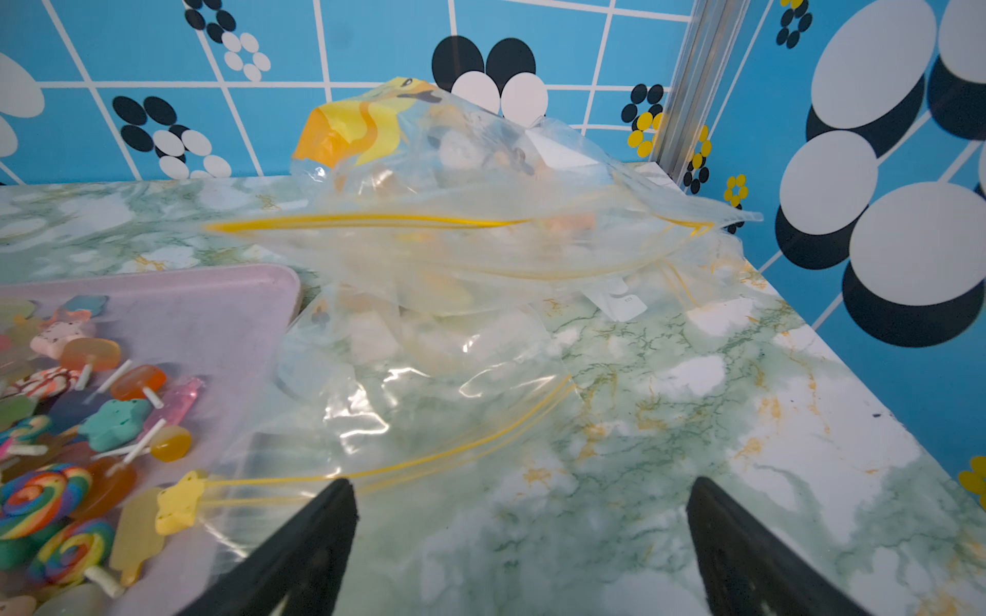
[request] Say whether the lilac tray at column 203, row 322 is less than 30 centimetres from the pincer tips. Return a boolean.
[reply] true
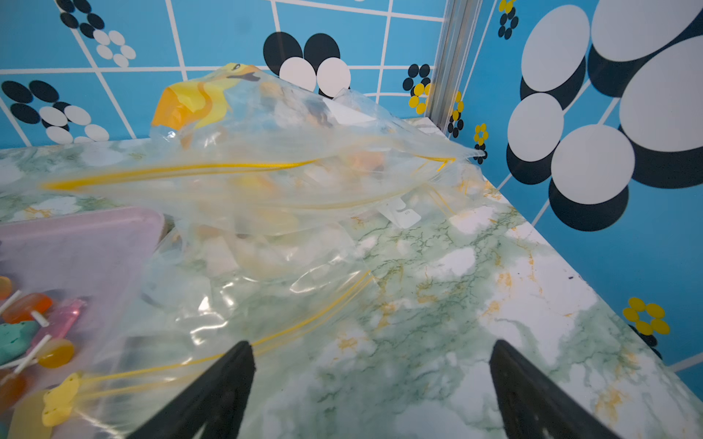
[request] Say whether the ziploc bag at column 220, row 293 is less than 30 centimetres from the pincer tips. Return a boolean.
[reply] true
